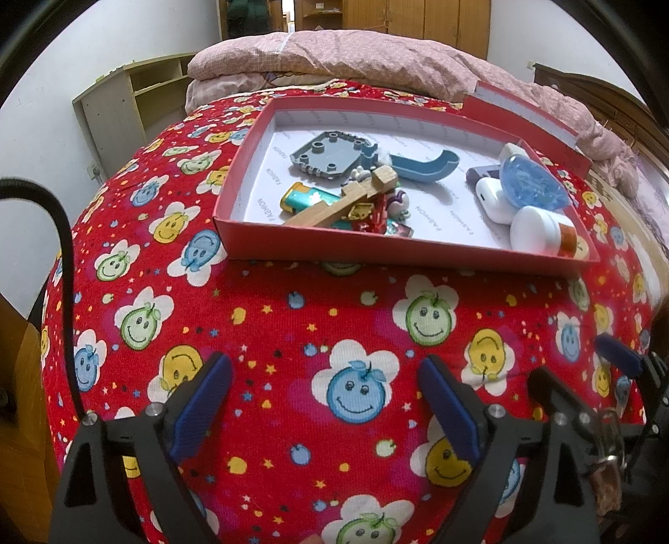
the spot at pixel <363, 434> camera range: 9.8 cm.
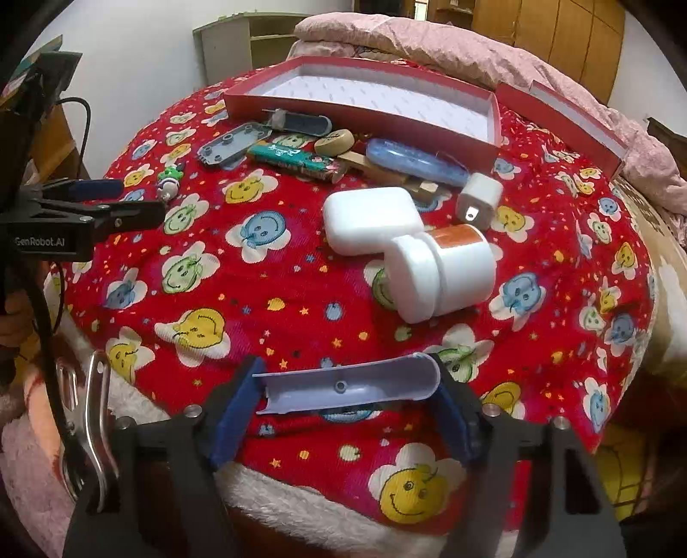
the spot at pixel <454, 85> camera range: 24.7 cm.
